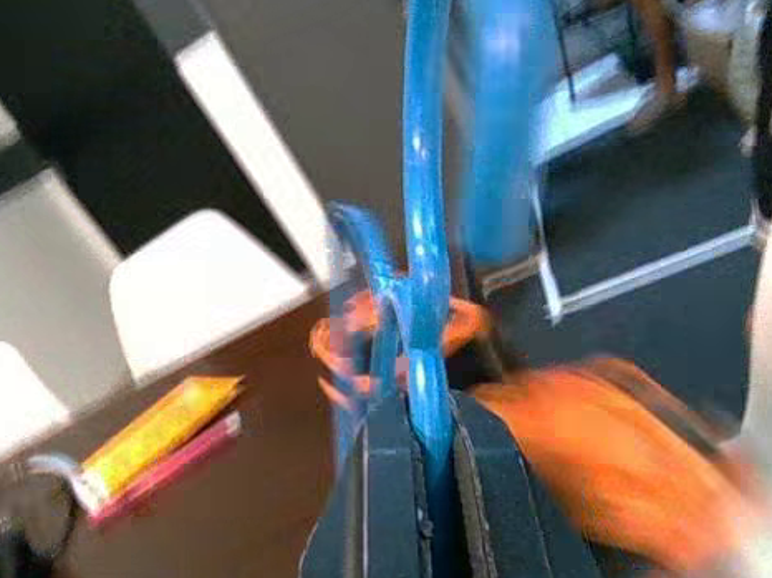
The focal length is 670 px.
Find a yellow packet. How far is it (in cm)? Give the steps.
Pixel: (194, 401)
Endpoints: (88, 486), (226, 378)
Size in the image = √((226 - 88)² + (486 - 378)²) = 175 px
True size ≈ 14.2 cm
Depth = focal length · true size / size in the image = 670 · 14.2 / 175 = 54.4 cm
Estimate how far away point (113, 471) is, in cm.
53.8
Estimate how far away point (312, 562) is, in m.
0.074
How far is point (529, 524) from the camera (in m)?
0.074
